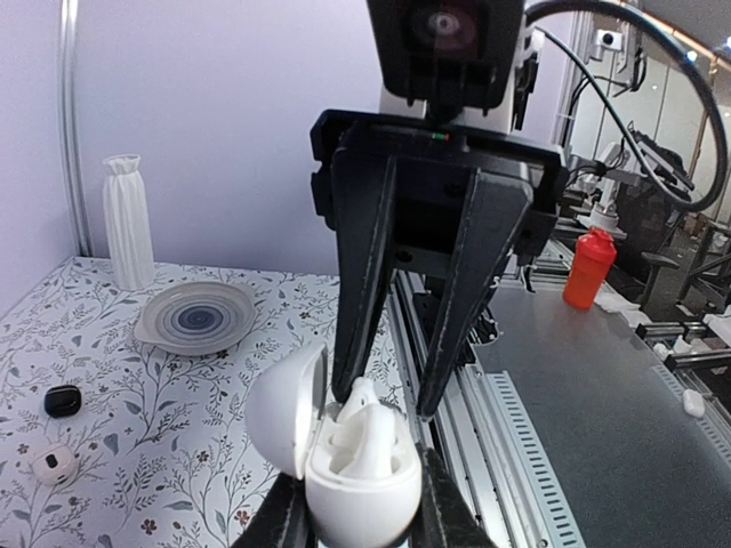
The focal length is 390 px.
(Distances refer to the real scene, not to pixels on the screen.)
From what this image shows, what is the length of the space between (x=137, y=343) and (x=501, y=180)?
1.871ft

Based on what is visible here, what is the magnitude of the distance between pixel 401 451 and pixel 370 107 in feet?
2.235

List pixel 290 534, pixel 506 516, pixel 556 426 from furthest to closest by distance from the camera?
pixel 556 426, pixel 506 516, pixel 290 534

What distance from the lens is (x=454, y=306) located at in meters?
0.113

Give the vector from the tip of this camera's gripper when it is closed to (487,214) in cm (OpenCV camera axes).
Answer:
(4.0, -6.9, 2.6)

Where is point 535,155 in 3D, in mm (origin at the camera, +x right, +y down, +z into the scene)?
(66, -43, 134)

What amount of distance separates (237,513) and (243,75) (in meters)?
0.676

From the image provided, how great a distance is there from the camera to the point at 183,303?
23.98 inches

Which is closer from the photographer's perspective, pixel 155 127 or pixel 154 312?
pixel 154 312

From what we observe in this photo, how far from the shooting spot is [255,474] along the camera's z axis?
365 mm

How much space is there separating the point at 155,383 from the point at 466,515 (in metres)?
0.502

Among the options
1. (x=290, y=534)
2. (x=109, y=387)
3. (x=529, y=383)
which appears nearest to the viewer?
(x=290, y=534)

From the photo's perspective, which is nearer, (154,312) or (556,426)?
(556,426)

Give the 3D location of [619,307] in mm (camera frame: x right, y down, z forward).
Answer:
(601, 91, 771)

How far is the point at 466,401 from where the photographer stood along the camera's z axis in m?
0.497

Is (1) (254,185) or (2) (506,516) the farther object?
(1) (254,185)

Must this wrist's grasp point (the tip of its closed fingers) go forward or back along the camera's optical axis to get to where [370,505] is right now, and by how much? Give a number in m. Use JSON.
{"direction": "back", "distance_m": 0.032}

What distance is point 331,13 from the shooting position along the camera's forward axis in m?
0.587

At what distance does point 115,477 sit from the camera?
0.318 metres

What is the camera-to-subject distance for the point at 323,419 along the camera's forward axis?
86mm

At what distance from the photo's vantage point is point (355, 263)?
120 millimetres

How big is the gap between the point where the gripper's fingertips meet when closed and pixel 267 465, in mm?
343

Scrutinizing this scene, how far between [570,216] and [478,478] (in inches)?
47.73

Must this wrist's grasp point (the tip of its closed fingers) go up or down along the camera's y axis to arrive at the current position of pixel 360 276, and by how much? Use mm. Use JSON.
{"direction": "up", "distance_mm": 49}

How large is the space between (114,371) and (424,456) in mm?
524

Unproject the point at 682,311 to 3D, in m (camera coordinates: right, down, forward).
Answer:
(2.555, 0.339, 2.368)

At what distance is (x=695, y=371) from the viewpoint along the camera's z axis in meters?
0.570
